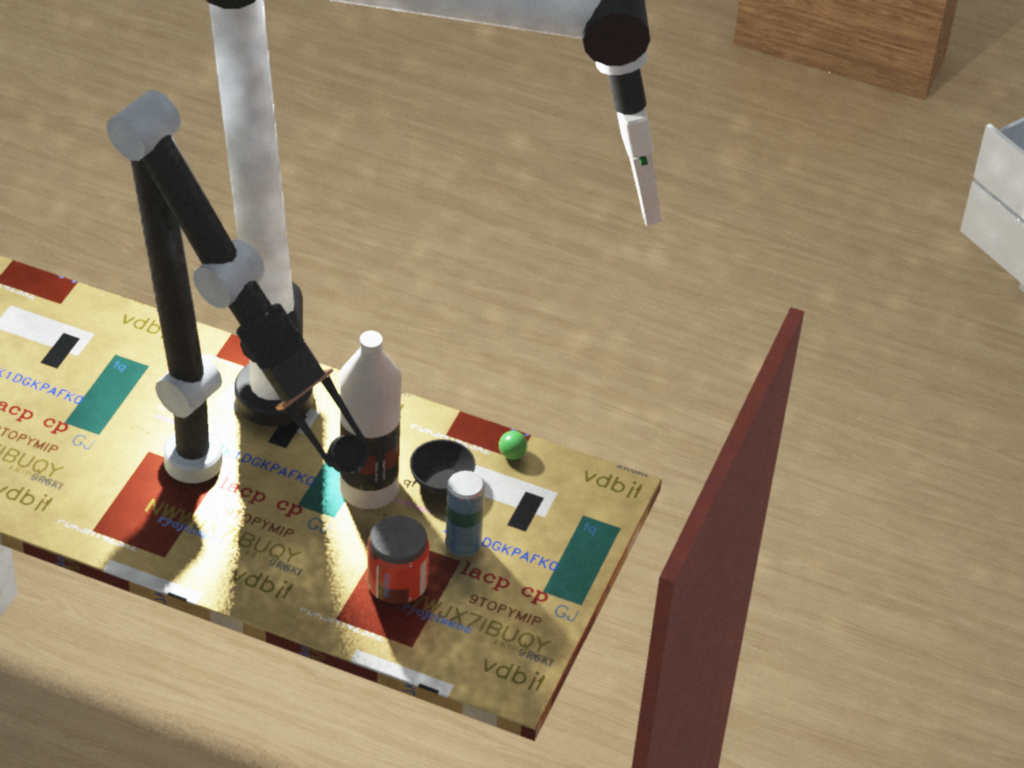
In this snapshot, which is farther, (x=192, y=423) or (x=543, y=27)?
(x=192, y=423)

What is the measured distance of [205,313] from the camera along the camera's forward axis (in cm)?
523.8

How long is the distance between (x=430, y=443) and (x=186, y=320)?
442 millimetres

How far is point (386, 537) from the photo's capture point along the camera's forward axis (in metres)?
3.529

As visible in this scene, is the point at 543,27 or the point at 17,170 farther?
the point at 17,170

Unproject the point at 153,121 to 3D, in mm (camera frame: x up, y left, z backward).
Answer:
(341, 466, -3279)

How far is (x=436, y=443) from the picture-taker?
3.748 m

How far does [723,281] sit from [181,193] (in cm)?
223.9

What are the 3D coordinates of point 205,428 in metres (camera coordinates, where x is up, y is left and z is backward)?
(-0.065, 0.446, -3.669)

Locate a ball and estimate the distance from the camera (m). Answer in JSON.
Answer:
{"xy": [513, 445], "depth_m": 3.748}

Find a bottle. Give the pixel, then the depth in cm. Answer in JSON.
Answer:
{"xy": [375, 421], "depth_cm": 356.2}

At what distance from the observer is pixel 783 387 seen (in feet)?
11.424

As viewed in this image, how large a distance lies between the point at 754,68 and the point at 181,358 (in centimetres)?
264.3

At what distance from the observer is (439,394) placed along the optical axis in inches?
201.26

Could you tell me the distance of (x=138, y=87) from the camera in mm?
5725

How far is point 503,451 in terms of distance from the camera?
375.7 centimetres

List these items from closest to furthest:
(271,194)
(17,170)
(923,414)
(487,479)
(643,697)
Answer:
(643,697)
(271,194)
(487,479)
(923,414)
(17,170)

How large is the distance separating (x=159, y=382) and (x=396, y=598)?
458 mm

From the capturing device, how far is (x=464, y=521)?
3.583 m
